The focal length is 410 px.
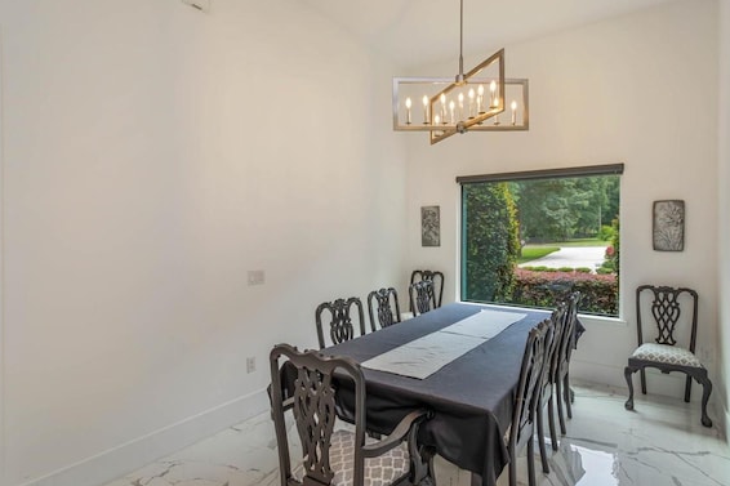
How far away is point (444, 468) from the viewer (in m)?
2.61

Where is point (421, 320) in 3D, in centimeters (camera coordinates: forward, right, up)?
(341, 47, -65)

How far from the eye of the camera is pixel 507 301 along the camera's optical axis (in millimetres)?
4837

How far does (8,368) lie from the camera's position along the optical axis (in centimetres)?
218

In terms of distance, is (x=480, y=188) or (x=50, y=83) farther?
(x=480, y=188)

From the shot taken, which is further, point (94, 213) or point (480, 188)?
point (480, 188)

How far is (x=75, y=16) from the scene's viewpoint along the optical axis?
2.43 m

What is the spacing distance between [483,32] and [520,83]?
2100 mm

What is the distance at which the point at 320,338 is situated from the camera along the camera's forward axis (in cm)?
290

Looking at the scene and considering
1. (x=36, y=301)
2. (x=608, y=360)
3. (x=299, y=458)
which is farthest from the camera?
(x=608, y=360)

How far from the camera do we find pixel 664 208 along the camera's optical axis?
3.71 metres

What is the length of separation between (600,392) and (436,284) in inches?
83.9

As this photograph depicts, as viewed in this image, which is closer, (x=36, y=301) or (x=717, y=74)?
(x=36, y=301)

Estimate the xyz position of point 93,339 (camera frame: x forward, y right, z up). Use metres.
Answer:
(2.51, -1.62, -0.58)

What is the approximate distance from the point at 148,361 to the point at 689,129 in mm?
4827

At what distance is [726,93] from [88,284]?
475 centimetres

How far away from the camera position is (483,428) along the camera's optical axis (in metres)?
1.69

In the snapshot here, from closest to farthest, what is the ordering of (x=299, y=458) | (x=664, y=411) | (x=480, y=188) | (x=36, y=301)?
(x=36, y=301)
(x=299, y=458)
(x=664, y=411)
(x=480, y=188)

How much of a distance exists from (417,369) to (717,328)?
10.1 feet

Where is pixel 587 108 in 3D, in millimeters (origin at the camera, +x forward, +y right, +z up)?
(4132, 2287, 1375)

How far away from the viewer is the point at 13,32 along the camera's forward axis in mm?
2205

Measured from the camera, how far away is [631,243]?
3.92m

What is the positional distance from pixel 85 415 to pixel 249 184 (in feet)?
6.29
